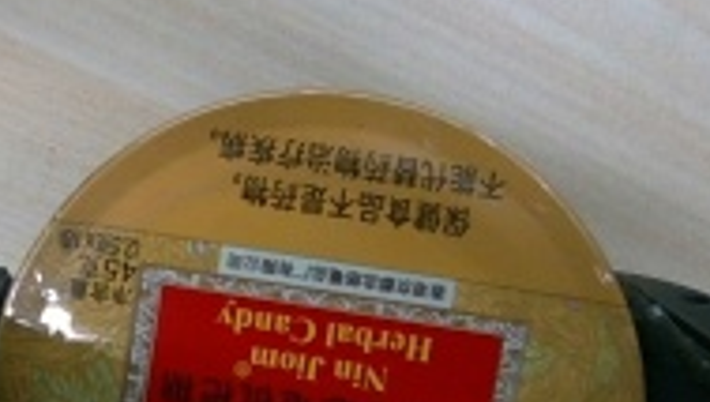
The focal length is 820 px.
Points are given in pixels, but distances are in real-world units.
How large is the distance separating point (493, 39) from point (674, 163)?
4.1 cm

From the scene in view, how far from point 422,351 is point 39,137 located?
0.101m

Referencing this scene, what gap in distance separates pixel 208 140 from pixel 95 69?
82 millimetres

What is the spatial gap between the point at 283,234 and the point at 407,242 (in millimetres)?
12

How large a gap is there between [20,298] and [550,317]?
0.053m

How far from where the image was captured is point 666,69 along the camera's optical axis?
0.164m

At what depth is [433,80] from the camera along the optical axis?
0.525 feet

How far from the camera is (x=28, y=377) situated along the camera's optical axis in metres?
0.078

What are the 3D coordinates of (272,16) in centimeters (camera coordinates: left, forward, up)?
(1.6, 15.8, 3.5)

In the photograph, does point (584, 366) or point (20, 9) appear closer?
point (584, 366)

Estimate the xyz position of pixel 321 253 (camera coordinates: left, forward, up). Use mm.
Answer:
(4, 81, -5)

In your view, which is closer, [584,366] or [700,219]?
[584,366]

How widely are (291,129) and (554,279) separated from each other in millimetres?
30

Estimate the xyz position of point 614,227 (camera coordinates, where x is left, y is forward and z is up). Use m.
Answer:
(-0.047, 0.161, -0.005)

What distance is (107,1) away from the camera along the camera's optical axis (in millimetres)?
155

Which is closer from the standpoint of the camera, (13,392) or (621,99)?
(13,392)

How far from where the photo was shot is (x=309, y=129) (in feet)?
0.272

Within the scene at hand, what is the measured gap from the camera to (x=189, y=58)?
0.511ft

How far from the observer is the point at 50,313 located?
0.078m

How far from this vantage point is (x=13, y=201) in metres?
0.150

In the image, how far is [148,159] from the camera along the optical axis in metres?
0.081
